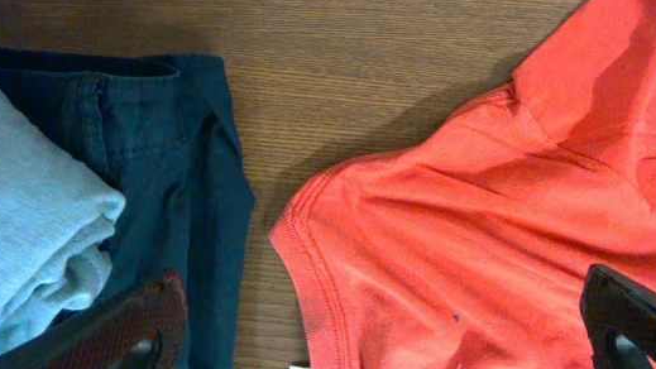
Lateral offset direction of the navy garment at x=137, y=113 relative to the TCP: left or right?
Left.
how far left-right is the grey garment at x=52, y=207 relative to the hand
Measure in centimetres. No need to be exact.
Left: 13 cm.
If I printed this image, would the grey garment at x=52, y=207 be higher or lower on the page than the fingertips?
Higher.
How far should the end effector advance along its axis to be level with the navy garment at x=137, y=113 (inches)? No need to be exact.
4 in.
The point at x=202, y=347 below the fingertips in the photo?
Yes.
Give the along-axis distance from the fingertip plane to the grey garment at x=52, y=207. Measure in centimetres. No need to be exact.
6 cm.
